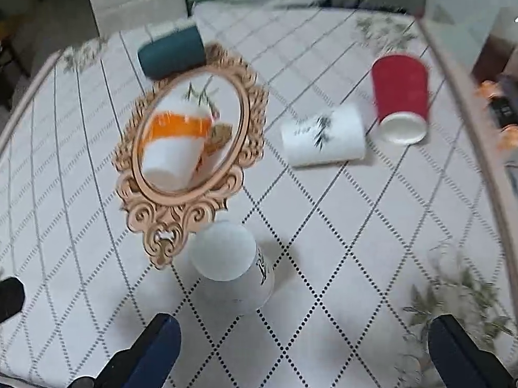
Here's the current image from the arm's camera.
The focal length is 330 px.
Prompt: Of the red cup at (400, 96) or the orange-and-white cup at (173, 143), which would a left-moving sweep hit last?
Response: the orange-and-white cup

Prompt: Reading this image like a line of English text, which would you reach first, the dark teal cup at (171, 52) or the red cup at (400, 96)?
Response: the dark teal cup

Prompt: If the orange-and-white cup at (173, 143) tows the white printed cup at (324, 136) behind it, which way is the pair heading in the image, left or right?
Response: left

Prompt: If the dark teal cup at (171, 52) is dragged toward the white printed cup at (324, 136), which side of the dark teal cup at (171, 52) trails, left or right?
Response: left

